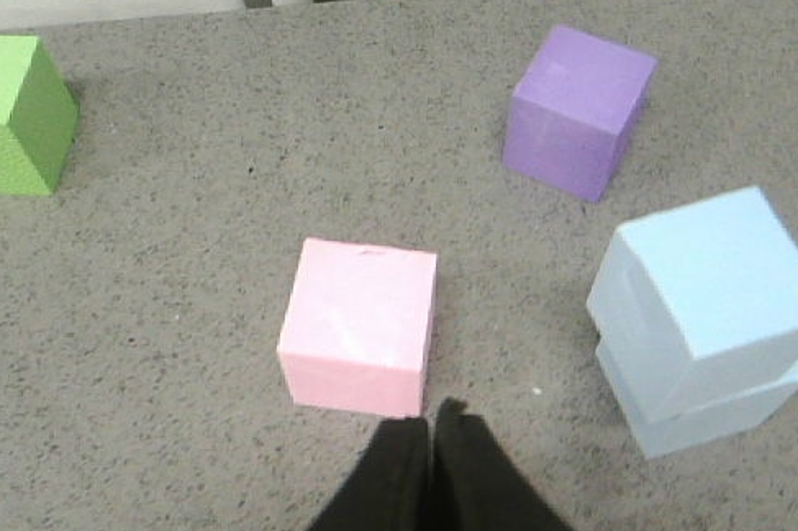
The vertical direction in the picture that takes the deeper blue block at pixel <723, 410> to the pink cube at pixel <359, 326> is up.
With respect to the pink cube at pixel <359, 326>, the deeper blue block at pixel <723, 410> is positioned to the right in the frame.
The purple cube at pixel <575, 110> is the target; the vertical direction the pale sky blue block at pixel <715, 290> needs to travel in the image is up.
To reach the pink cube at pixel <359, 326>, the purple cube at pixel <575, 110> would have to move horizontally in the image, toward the left.
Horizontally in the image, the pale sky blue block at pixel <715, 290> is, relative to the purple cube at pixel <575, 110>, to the right.
